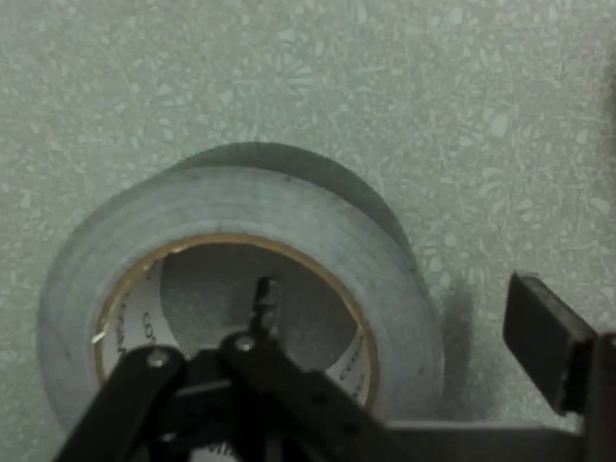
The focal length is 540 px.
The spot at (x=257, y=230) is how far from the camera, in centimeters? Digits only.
13.6

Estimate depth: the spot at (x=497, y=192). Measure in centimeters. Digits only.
18.3

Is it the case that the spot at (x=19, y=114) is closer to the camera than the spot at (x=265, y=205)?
No

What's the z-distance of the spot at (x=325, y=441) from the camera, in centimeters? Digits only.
8.4

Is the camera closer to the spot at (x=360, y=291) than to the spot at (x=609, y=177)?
Yes

